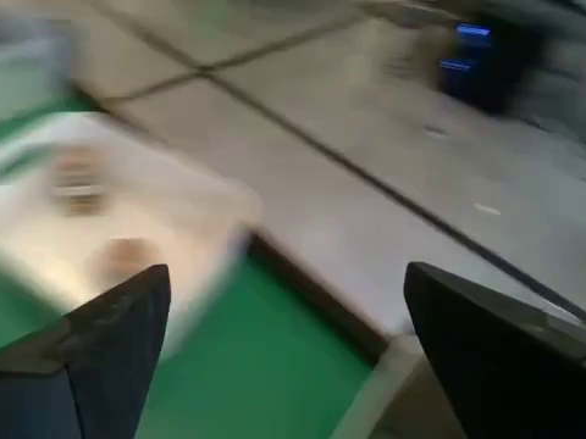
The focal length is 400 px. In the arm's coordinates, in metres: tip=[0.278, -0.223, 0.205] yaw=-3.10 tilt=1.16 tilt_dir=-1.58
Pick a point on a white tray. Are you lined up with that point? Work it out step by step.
White tray: at (175, 205)
Where the gripper would land, going straight down: below the picture
Offset right in the picture ≈ -0.056 m
Offset up in the picture ≈ 0.201 m
Picture right, in the arm's axes = (cos(yaw), sin(yaw)) = (cos(-3.10), sin(-3.10)) = (-0.999, -0.042)
Picture up, in the arm's axes = (-sin(yaw), cos(yaw)) = (0.042, -0.999)
Move = offset right × picture right + offset up × picture up = -0.056 × (-0.999, -0.042) + 0.201 × (0.042, -0.999) = (0.064, -0.198) m
New position = tip + move = (0.278, -0.223) + (0.064, -0.198) = (0.342, -0.421) m
Distance to move = √(0.064² + (-0.198)²) = 0.208 m
Lined up (within 0.02 m)? 0.208 ≥ 0.02, so no
